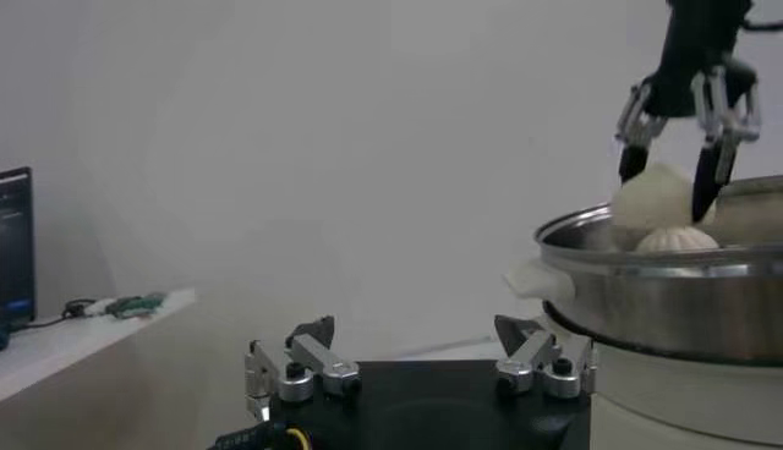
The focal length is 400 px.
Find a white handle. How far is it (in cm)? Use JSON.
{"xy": [536, 280], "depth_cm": 33.9}
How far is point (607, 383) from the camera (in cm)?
31.7
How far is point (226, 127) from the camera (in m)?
0.701
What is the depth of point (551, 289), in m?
0.328
